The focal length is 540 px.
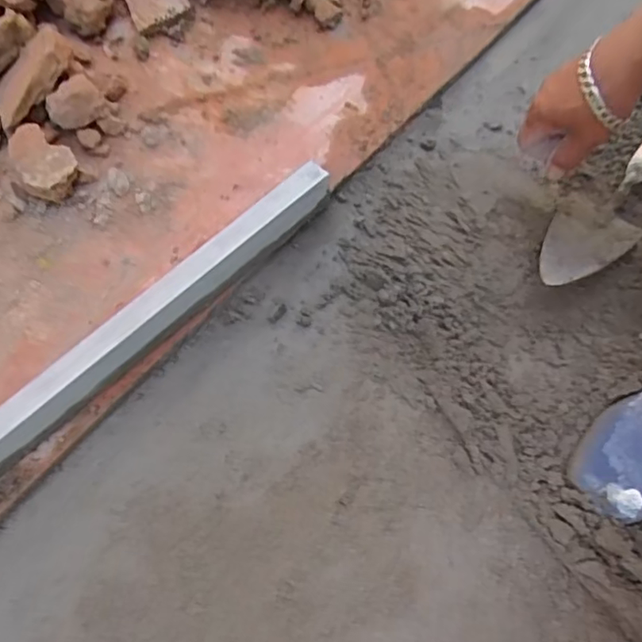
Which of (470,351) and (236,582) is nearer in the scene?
(236,582)

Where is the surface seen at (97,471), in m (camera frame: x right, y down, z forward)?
(-0.214, 0.148, 0.514)

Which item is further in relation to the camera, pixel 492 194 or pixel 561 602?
pixel 492 194

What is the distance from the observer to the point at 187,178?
0.633 meters

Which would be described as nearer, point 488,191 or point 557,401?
point 557,401

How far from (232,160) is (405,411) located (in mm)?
345

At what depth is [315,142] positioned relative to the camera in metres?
0.648

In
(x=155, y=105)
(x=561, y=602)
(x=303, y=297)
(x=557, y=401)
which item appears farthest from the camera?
(x=155, y=105)

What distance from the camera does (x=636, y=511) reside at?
455mm

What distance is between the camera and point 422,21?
0.732 metres

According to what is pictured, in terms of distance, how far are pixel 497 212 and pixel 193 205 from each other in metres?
0.339

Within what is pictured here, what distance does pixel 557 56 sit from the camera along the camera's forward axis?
0.728 metres

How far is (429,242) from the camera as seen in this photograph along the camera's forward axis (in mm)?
602

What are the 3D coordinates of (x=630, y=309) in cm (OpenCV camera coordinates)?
(32.1, -0.8, 56.1)

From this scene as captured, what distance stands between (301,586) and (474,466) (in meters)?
0.192

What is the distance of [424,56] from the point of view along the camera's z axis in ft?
2.299

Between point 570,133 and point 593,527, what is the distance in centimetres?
34.5

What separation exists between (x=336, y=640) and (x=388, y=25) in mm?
711

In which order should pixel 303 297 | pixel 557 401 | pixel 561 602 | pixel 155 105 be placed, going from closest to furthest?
pixel 561 602 < pixel 557 401 < pixel 303 297 < pixel 155 105

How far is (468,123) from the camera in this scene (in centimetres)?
67.2

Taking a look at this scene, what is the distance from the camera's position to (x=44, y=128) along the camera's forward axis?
0.651m

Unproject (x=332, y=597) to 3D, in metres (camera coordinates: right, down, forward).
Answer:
(0.012, 0.245, 0.460)

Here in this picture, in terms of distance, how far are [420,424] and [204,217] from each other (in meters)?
0.322
